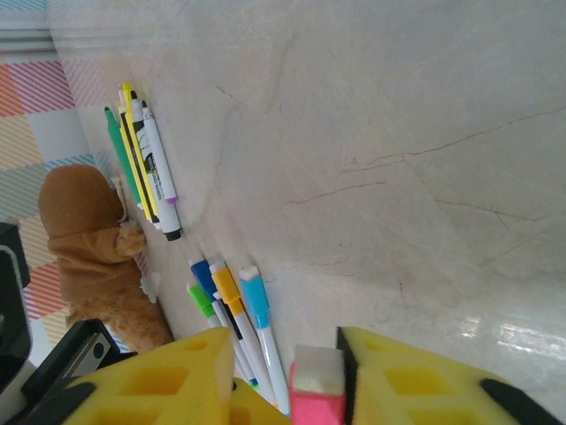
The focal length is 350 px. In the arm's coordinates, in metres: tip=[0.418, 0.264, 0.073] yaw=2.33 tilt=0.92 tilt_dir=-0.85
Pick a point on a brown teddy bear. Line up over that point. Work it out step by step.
Brown teddy bear: pixel (88, 248)
Going straight down, the gripper lands at: (410, 269)
Gap right in the picture ≈ -0.412 m
Gap up in the picture ≈ -0.155 m (measured in the arm's xy plane; from this camera angle, the point appears above the landing spot)
Picture right, in the arm's axes = (cos(yaw), sin(yaw)) = (cos(2.33), sin(2.33)) = (-0.688, 0.725)
Picture up, in the arm's axes = (-sin(yaw), cos(yaw)) = (-0.725, -0.688)
Move = gap right × picture right + gap up × picture up = -0.412 × (-0.688, 0.725) + (-0.155) × (-0.725, -0.688) = (0.396, -0.192) m
Goal = tip + move = (0.418, 0.264) + (0.396, -0.192) = (0.814, 0.072) m
Distance to move = √(0.396² + (-0.192)²) = 0.440 m
Already lined up (within 0.02 m)? 0.440 ≥ 0.02, so no
